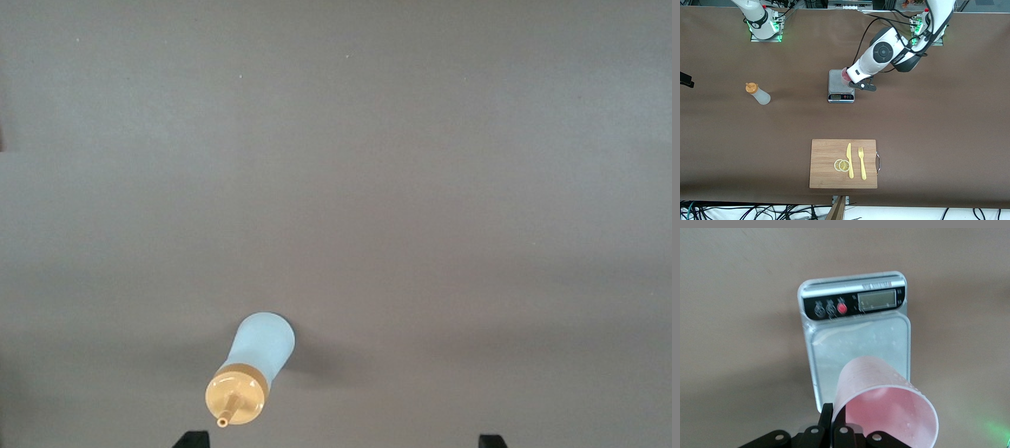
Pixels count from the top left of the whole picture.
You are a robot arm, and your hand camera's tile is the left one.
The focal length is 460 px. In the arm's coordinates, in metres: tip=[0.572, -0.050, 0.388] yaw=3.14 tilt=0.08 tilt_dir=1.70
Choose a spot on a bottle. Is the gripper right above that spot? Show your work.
Bottle: at (251, 366)
Spot straight below the gripper: (361, 265)
Offset right in the picture ≈ -0.103 m
Offset up in the picture ≈ -0.072 m
Picture right, in the arm's axes = (cos(yaw), sin(yaw)) = (cos(3.14), sin(3.14)) = (-1.000, 0.002)
Picture up, in the arm's axes = (-sin(yaw), cos(yaw)) = (-0.002, -1.000)
Move = offset right * picture right + offset up * picture up = -0.103 * (-1.000, 0.002) + (-0.072) * (-0.002, -1.000) = (0.103, 0.072) m
New position = tip + move = (0.572, -0.050) + (0.103, 0.072) = (0.675, 0.022) m
Distance to move = sqrt(0.103^2 + 0.072^2) = 0.126 m
Lined up (within 0.02 m)? 0.126 >= 0.02, so no
